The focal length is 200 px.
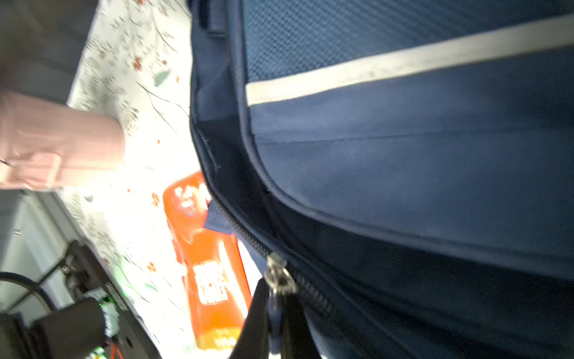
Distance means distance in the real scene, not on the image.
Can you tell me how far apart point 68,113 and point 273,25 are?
26.5 centimetres

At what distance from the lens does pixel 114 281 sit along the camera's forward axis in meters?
0.269

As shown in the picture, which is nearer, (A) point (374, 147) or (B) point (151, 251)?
(A) point (374, 147)

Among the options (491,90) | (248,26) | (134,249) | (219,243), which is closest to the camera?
(491,90)

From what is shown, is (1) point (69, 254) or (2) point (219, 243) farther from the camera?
(1) point (69, 254)

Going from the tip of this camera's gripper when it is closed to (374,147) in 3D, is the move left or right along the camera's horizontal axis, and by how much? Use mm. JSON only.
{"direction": "right", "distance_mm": 28}

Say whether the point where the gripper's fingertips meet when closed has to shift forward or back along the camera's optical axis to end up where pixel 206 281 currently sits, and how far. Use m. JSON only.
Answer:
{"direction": "forward", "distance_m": 0.106}

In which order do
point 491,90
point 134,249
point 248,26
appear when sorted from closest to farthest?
point 491,90
point 248,26
point 134,249

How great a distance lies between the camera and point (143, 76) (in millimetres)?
250

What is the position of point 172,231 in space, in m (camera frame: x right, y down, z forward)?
(-0.118, 0.056, 0.222)

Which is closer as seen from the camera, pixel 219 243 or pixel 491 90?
pixel 491 90

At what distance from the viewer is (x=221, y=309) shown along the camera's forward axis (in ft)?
0.636

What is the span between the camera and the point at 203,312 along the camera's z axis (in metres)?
0.203

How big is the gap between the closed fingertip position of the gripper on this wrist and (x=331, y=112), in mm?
78

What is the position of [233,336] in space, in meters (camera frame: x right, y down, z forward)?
(-0.044, 0.140, 0.190)

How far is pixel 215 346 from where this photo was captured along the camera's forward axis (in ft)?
0.654

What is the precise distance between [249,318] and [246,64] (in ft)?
0.266

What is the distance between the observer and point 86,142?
0.224 metres

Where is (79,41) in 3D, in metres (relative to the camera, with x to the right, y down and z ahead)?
(-0.302, -0.191, 0.303)

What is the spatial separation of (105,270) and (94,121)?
0.611 ft

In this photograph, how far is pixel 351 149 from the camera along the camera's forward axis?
0.209 ft

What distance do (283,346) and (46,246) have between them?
48.4 cm

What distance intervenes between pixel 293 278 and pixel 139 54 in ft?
1.019

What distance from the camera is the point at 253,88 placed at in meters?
0.073

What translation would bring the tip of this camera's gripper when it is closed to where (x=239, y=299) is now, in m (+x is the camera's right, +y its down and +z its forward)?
(-0.038, 0.056, 0.092)

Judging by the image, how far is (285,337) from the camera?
64 mm
